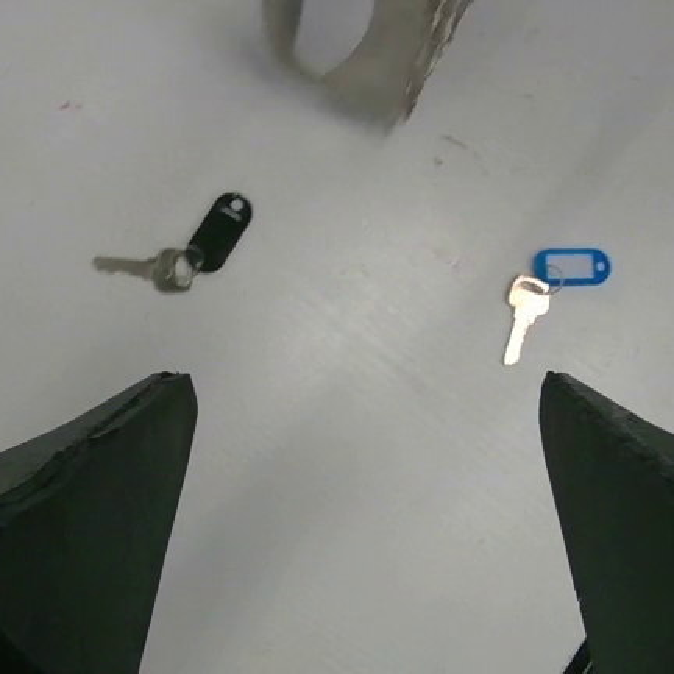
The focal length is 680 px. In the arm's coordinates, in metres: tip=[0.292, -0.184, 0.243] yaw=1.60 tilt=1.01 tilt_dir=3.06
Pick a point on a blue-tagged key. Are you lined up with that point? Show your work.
Blue-tagged key: at (567, 267)
Where the gripper would land if it went straight down: (304, 391)
Offset right in the picture: about 0.155 m
Offset up in the picture: about 0.073 m
Picture right, in the arm's axes = (cos(yaw), sin(yaw)) = (cos(1.60), sin(1.60)) = (-0.029, 1.000)
Picture up, in the arm's axes = (-sin(yaw), cos(yaw)) = (-1.000, -0.029)
Move = offset right * picture right + offset up * picture up = 0.155 * (-0.029, 1.000) + 0.073 * (-1.000, -0.029) = (-0.077, 0.153) m
New position = tip + move = (0.292, -0.184) + (-0.077, 0.153) = (0.215, -0.031) m
Length of the move = sqrt((-0.077)^2 + 0.153^2) = 0.171 m
Lined up (within 0.02 m)? 0.171 >= 0.02, so no
